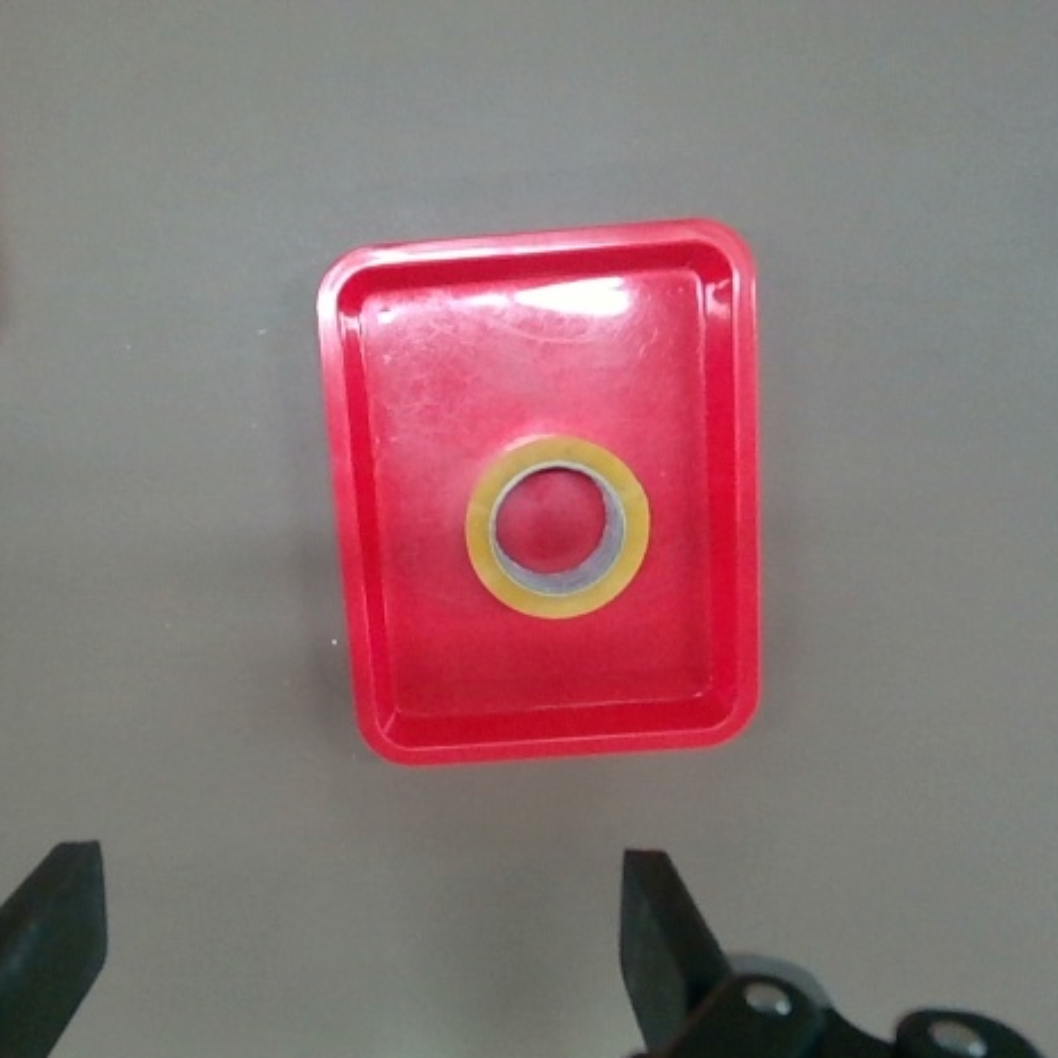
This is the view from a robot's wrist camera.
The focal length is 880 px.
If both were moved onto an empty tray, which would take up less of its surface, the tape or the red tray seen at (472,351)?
the tape
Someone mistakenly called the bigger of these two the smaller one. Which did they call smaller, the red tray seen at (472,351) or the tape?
the red tray
